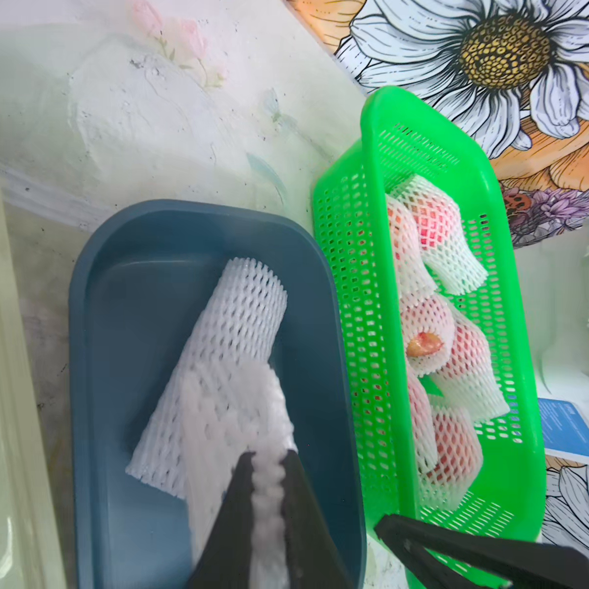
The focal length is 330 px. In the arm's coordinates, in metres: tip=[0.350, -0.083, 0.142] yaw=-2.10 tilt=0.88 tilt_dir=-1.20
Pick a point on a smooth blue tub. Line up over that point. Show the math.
Smooth blue tub: at (152, 260)
Spot straight below the gripper: (139, 407)
Offset right in the image ≈ 0.002 m
Offset up in the image ≈ 0.087 m
Image right, in the arm's axes = (cos(yaw), sin(yaw)) = (cos(-2.10), sin(-2.10)) = (-0.505, -0.863)
Image up, in the arm's axes = (-sin(yaw), cos(yaw)) = (0.863, -0.505)
Move = offset right * image right + offset up * image up = 0.002 * (-0.505, -0.863) + 0.087 * (0.863, -0.505) = (0.074, -0.046) m
New position = tip + move = (0.350, -0.083) + (0.074, -0.046) = (0.424, -0.129) m
Distance to move = sqrt(0.074^2 + (-0.046)^2) = 0.087 m
Lined up to begin with (within 0.02 m)? 0.087 >= 0.02, so no
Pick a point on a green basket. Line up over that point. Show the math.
Green basket: at (408, 144)
Spot straight below the gripper: (139, 407)
Offset right in the image ≈ 0.221 m
Offset up in the image ≈ 0.218 m
Image right, in the arm's axes = (cos(yaw), sin(yaw)) = (cos(-2.10), sin(-2.10)) = (-0.505, -0.863)
Image up, in the arm's axes = (-sin(yaw), cos(yaw)) = (0.863, -0.505)
Move = offset right * image right + offset up * image up = 0.221 * (-0.505, -0.863) + 0.218 * (0.863, -0.505) = (0.077, -0.301) m
New position = tip + move = (0.350, -0.083) + (0.077, -0.301) = (0.427, -0.384) m
Distance to move = sqrt(0.077^2 + (-0.301)^2) = 0.311 m
Lined up to begin with (within 0.02 m)? 0.311 >= 0.02, so no
